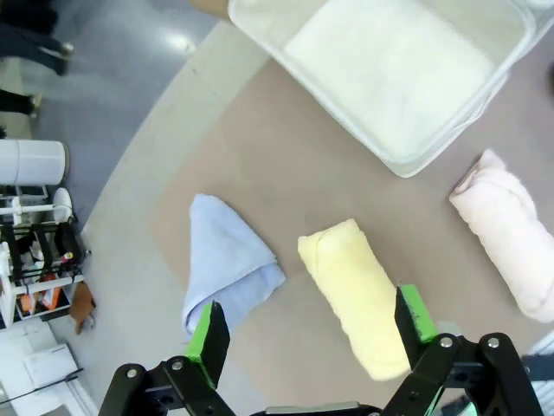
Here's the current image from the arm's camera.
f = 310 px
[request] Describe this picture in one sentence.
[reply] A gripper with black arms and green tips reaches over a tabletop holding a few pastel cloths and a pale plastic bin, with a cluttered room in the background.
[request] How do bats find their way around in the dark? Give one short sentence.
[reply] Many bats make high-pitched calls and listen for the echoes.
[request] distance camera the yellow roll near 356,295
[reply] 36.4 centimeters
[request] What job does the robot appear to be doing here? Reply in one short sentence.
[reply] It seems to be handling rolled or folded cloths on a table, perhaps to put them in a bin.
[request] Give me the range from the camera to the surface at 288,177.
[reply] 46.1 centimeters
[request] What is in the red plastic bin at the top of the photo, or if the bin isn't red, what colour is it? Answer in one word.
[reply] White
